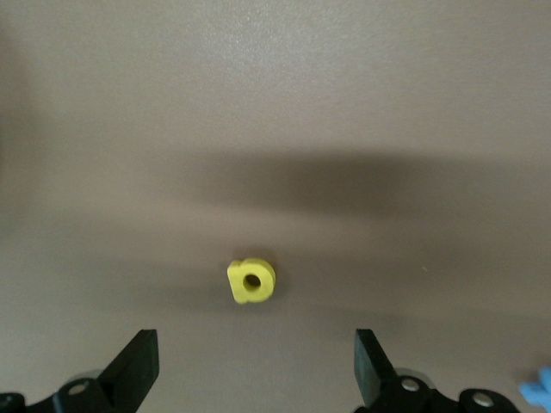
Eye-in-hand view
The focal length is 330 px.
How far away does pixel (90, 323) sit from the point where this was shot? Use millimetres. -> 215 millimetres.
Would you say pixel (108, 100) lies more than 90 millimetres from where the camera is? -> Yes.
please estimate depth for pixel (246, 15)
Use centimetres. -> 15.3 centimetres.
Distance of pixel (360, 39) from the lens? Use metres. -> 0.151 metres.
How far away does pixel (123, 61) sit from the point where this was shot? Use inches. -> 6.5 inches.
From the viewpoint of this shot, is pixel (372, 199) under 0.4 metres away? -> Yes.
